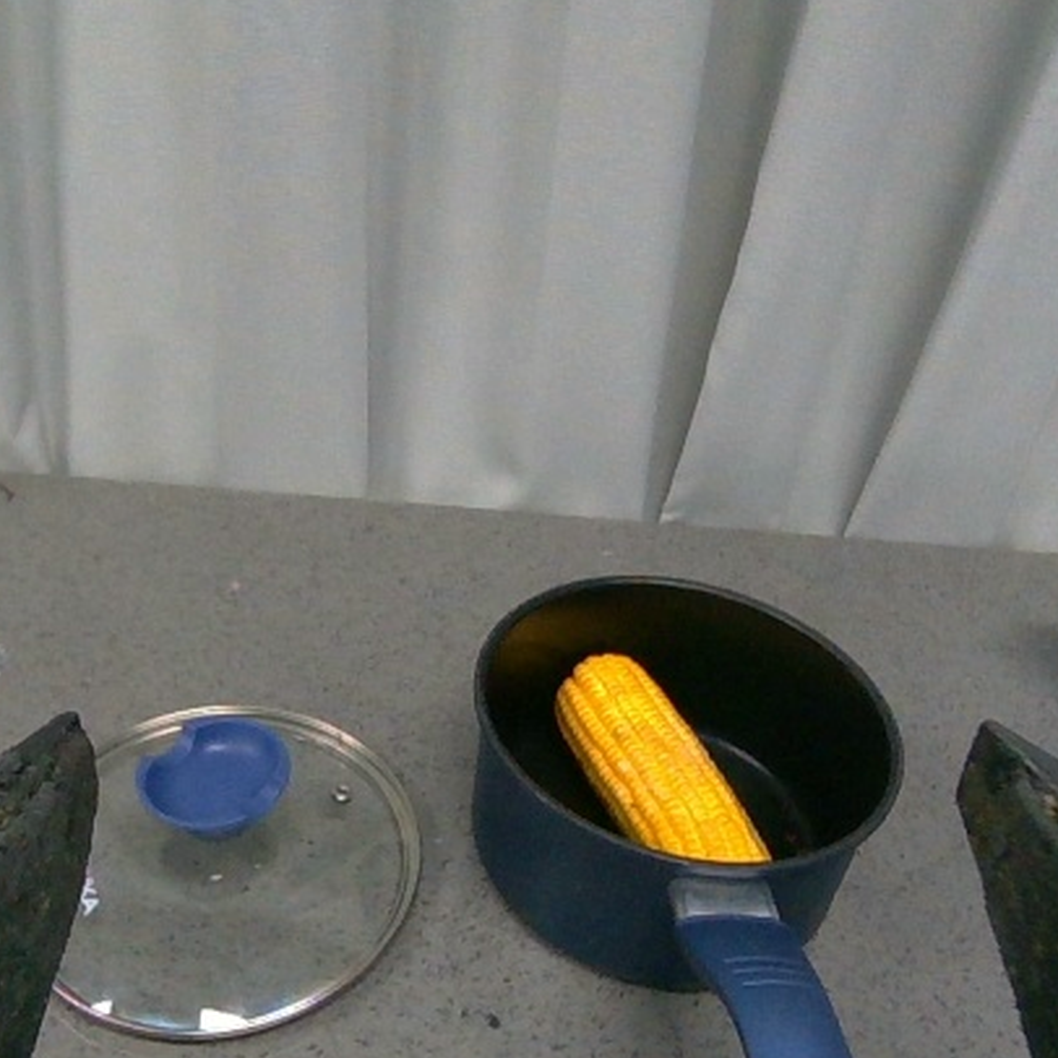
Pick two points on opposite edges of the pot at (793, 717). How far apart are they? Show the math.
Real span ≈ 13.6 cm
Edges: (491, 875), (843, 875)
Span in the image = 843 − 491 = 352 px
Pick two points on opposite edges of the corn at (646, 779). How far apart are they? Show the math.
Real span ≈ 4.8 cm
Edges: (606, 806), (701, 743)
Span in the image = √((701 − 606)² + (806 − 743)²) = 114 px
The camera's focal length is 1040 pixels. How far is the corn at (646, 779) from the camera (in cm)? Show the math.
Distance from the camera = focal length × real span / span in the image = 1040 × 4.8 / 114 = 43.8 cm
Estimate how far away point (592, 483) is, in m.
0.690
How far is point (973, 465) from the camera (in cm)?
66.7
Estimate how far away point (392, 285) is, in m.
0.637
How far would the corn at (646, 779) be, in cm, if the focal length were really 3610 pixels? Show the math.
Distance from the camera = focal length × real span / span in the image = 3610 × 4.8 / 114 = 152.0 cm
